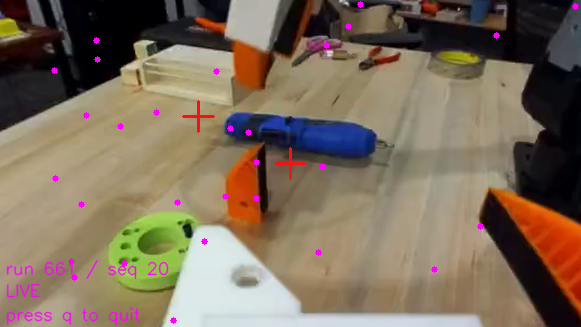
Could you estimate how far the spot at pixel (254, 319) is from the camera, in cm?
about 11.0 centimetres
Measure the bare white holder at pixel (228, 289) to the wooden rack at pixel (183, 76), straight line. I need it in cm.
about 62.9 centimetres
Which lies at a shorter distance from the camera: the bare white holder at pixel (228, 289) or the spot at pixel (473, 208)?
the bare white holder at pixel (228, 289)
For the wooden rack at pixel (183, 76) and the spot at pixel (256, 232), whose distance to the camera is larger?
the wooden rack at pixel (183, 76)
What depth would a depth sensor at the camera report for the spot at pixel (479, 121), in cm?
about 62.9 centimetres
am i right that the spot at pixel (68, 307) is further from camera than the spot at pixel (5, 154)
no
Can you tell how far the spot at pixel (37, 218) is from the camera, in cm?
about 43.5 centimetres
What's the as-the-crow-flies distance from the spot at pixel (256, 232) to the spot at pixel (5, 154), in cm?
about 37.7 centimetres
